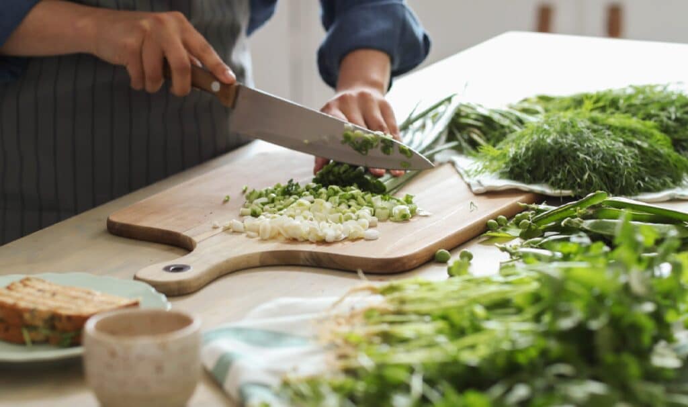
> the chef's knife near (302, 125) vs the wooden cutting board near (245, 252), which is bigger irl
The wooden cutting board is bigger in reality.
> Is the chef's knife near (302, 125) small enough across to fit a 0.023 metres opening? (Y/N)
N
> From where this photo was taken, how far away is the wooden knife handle near (208, 84) in metres? No need to be exact.
Estimated at 1.5 metres.
> How far back from the lens is the chef's knife near (302, 125) in metres? No need to be exact.
It's roughly 1.5 metres from the lens.
> Say how far the chef's knife near (302, 125) is from the wooden cutting board near (245, 252). In metres, please. No need to be exact.
Around 0.2 metres.
